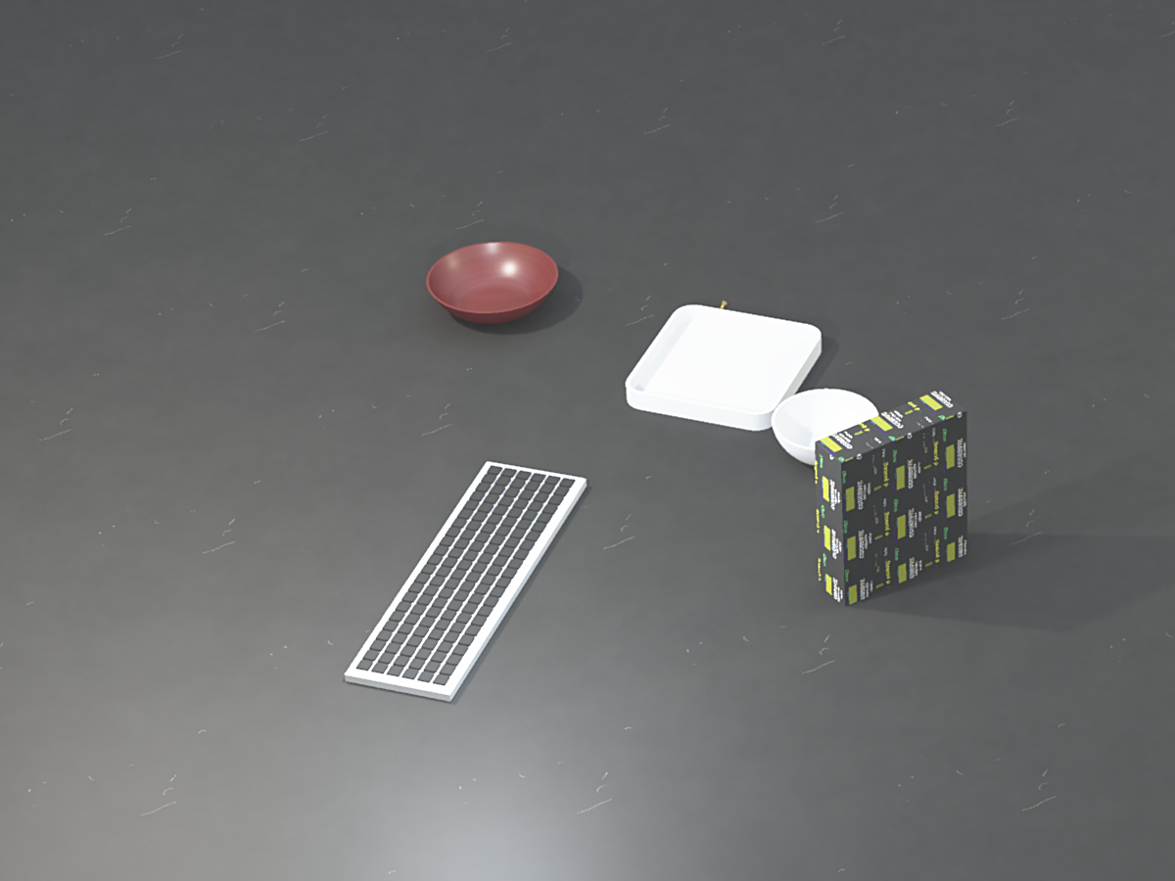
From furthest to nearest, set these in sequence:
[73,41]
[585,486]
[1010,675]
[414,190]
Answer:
[73,41] → [414,190] → [585,486] → [1010,675]

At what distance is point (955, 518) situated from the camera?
181.80 inches

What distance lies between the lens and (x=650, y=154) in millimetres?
5449

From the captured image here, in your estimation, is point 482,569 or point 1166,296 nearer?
point 482,569

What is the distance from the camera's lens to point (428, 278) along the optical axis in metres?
5.14

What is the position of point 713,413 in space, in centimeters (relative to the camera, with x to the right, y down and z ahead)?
(15.6, -3.3, 490.2)

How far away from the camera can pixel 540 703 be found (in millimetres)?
4477

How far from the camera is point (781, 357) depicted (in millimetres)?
5014

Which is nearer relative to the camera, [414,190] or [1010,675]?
[1010,675]

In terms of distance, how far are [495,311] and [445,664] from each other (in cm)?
68.9

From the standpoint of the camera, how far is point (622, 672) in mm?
4515

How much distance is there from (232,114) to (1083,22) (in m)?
1.22

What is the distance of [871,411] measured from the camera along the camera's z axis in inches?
190.26

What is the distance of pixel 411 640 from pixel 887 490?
57.2cm

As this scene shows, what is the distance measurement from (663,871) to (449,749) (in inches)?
12.72

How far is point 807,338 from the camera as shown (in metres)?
5.04

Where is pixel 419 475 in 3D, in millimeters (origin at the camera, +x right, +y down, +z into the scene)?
(-206, 43, 4857)
